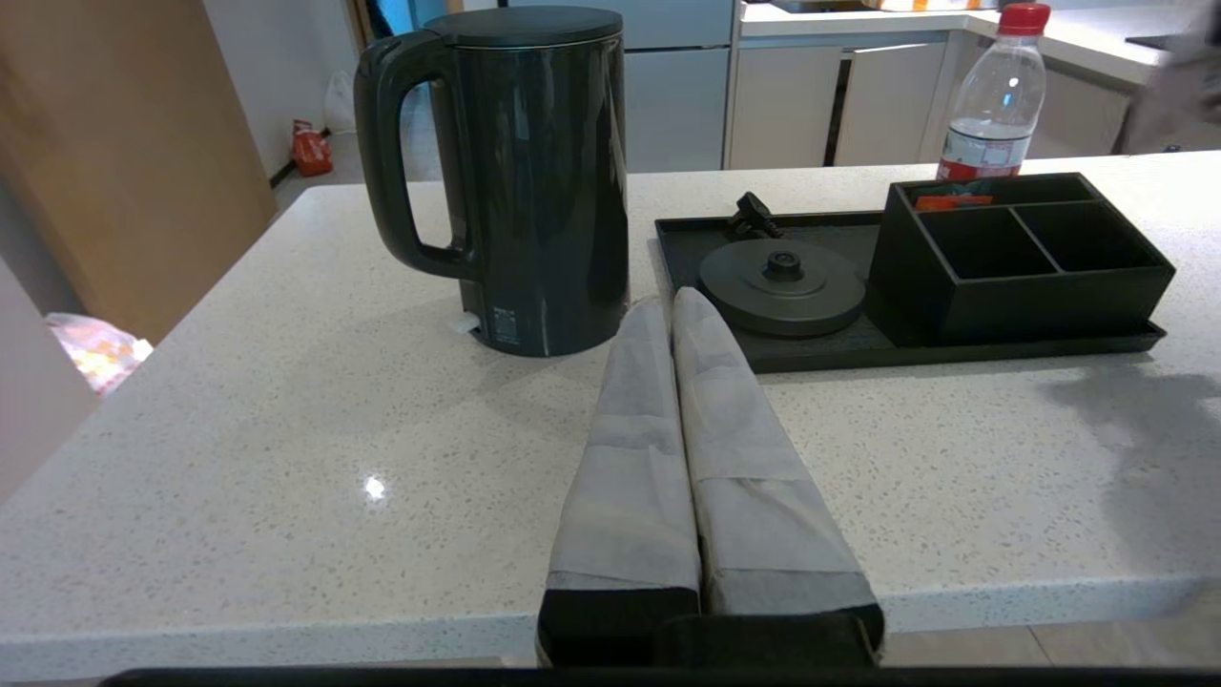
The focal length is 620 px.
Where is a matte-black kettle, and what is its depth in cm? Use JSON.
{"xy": [534, 181], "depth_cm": 40.2}
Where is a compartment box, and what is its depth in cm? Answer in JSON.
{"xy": [1021, 258], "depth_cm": 48.1}
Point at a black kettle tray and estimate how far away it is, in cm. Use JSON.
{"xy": [687, 239], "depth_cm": 63.1}
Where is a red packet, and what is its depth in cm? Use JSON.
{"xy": [954, 201], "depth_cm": 49.7}
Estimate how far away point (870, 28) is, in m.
1.792
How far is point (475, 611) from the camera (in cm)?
31.2
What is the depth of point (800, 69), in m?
1.847
